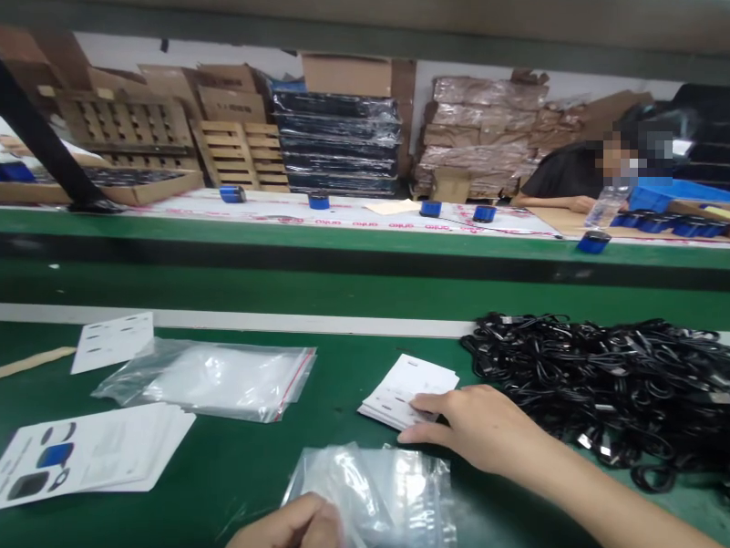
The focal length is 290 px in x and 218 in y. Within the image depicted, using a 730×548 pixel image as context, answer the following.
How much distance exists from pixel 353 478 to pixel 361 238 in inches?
23.11

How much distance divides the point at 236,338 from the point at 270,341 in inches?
1.82

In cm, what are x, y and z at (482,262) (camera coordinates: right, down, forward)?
(26.9, -3.6, 62.1)

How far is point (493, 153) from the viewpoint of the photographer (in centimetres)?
294.6

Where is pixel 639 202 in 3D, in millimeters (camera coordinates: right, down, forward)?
(1185, -415, 1094)

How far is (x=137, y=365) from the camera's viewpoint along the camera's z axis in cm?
34.4

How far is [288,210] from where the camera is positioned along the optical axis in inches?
34.09

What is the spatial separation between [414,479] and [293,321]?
0.908ft

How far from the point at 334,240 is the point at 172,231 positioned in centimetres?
37.1

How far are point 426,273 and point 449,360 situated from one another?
1.068 ft

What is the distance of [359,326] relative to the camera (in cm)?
40.1

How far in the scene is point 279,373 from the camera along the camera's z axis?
1.064 feet

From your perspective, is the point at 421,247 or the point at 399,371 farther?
the point at 421,247

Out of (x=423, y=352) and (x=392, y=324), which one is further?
(x=392, y=324)

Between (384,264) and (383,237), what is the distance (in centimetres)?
10.6

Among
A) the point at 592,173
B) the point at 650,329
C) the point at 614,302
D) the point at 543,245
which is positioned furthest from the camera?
the point at 592,173

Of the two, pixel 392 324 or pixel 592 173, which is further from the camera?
pixel 592 173

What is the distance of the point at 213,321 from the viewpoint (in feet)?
1.406

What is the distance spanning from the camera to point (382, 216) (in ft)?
2.731

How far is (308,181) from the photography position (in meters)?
2.915

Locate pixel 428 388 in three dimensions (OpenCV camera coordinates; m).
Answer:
(0.073, 0.173, 0.306)

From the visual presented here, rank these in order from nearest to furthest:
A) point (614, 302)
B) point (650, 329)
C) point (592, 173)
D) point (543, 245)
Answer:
point (650, 329), point (614, 302), point (543, 245), point (592, 173)

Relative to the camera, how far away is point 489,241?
0.689m
